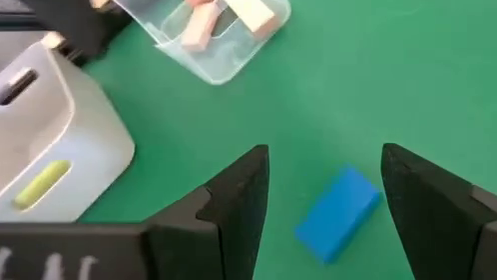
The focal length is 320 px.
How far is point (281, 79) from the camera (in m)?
0.31
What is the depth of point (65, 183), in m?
0.29
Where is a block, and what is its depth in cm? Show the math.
Position in the image: (343, 208)
Edges: (310, 249), (365, 179)
Size in pixels = sqrt((365 - 310)**2 + (249 - 179)**2) = 89 px
Real size ~ 5.9 cm
Distance = focal length * real size / size in pixels = 320 * 5.9 / 89 = 21.2 cm
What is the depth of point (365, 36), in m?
0.29
